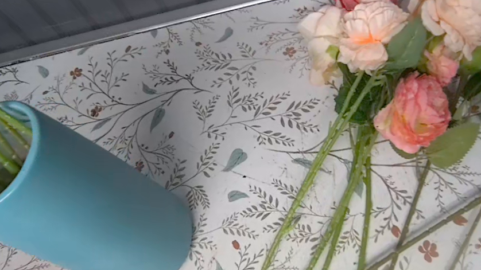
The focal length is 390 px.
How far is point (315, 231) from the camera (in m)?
0.378
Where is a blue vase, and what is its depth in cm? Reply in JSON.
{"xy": [81, 210], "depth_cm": 25.0}
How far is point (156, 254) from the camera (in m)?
0.340
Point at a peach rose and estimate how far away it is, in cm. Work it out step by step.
Pixel: (414, 120)
Edge pixels: (391, 142), (440, 85)
Span in pixels = sqrt((440 - 391)^2 + (142 - 85)^2) = 75 px
Real span ≈ 7.1 cm
Distance = focal length * real span / span in pixels = 390 * 7.1 / 75 = 36.9 cm
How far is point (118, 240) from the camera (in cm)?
29.0
